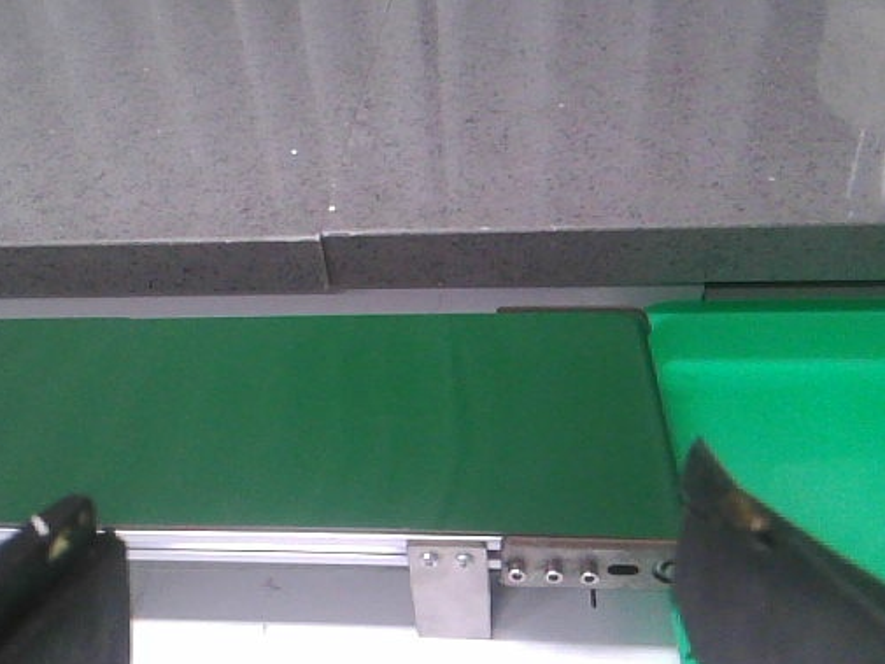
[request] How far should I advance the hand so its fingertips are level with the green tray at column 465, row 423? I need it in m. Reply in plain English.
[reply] The approach-axis offset between the TCP and the green tray at column 465, row 423 is 0.268 metres.
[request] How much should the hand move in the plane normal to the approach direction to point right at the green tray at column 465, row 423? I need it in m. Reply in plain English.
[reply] Aligning the claw with the green tray at column 465, row 423 in the tool frame takes 0.037 metres to the right and 0.121 metres down.
